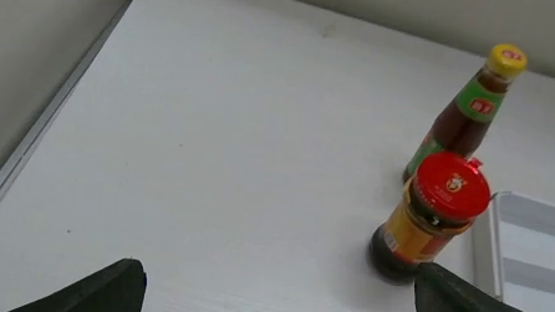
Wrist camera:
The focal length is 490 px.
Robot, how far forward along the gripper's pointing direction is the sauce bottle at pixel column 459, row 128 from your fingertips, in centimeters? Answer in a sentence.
The fingertips would come level with the sauce bottle at pixel column 459, row 128 after a forward move of 29.0cm.

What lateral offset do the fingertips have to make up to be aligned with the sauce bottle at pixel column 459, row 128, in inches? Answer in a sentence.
For the fingers to line up with the sauce bottle at pixel column 459, row 128, the hand should shift 6.5in right.

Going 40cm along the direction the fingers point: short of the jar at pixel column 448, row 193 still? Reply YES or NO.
NO

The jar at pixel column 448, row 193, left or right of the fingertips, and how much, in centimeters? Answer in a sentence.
For the fingers to line up with the jar at pixel column 448, row 193, the hand should shift 12.9cm right.

